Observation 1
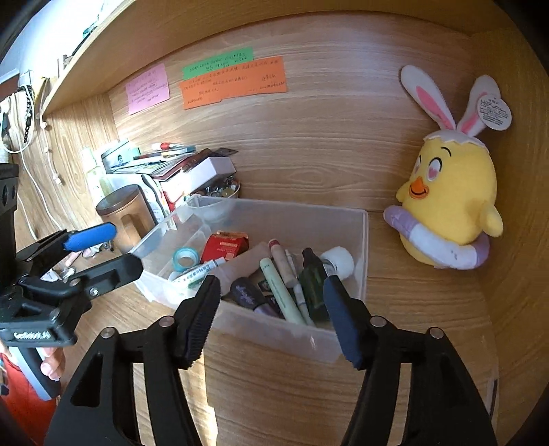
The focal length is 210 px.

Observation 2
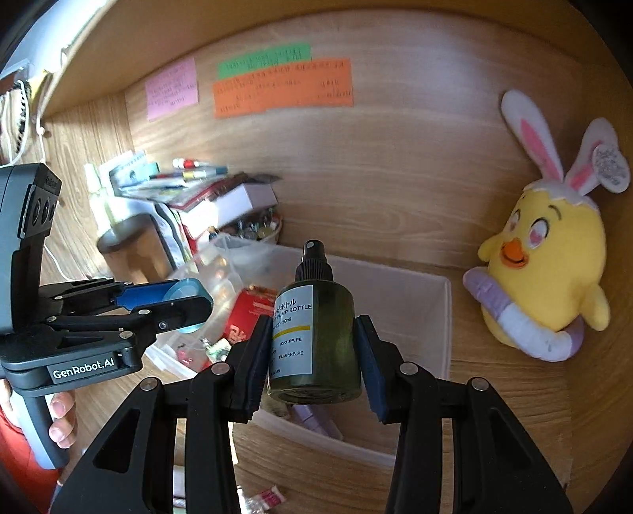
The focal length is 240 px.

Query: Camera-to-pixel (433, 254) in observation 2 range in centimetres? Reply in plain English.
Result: The distance from the camera to pixel (433, 254) in observation 2 comes out to 32.0 cm.
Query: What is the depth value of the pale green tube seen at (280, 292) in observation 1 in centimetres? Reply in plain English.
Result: Along the camera's viewing axis, the pale green tube seen at (280, 292) in observation 1 is 21.8 cm out.
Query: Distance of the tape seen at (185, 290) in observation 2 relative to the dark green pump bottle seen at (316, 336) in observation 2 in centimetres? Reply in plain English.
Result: The dark green pump bottle seen at (316, 336) in observation 2 and the tape seen at (185, 290) in observation 2 sit about 12.1 cm from each other.
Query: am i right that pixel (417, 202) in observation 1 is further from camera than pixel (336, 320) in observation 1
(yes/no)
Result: Yes
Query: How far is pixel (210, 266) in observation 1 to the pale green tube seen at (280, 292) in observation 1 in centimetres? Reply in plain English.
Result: Taking depth into account, pixel (210, 266) in observation 1 and the pale green tube seen at (280, 292) in observation 1 are 8.9 cm apart.
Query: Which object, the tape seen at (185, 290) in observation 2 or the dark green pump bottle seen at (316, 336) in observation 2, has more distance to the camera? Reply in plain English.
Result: Between the tape seen at (185, 290) in observation 2 and the dark green pump bottle seen at (316, 336) in observation 2, the one lying at greater depth is the tape.
